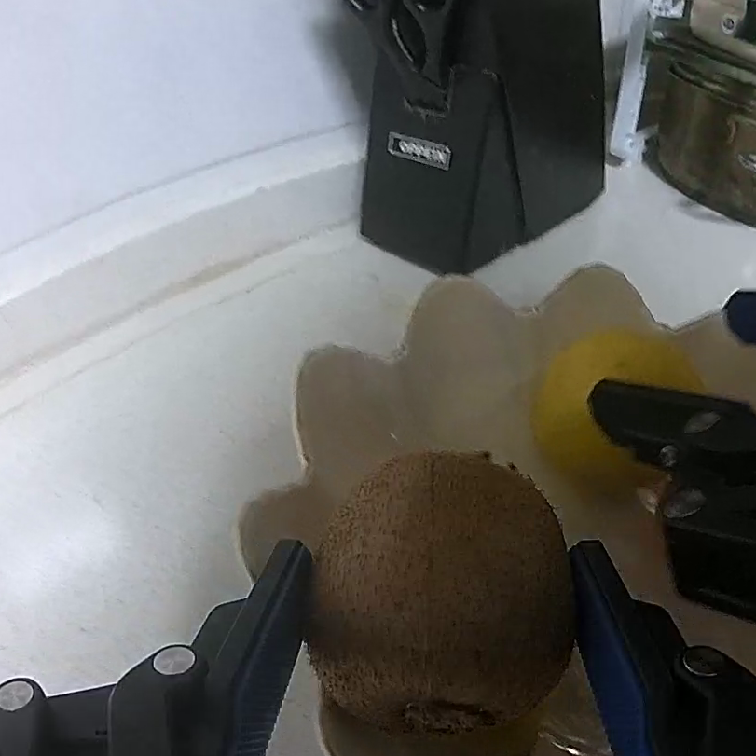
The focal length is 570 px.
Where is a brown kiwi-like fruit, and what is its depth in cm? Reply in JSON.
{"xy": [442, 598], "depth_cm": 9.2}
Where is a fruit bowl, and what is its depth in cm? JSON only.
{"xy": [468, 367], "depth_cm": 20.3}
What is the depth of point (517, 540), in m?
0.101
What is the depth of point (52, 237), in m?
0.243
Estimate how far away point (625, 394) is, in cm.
13.8
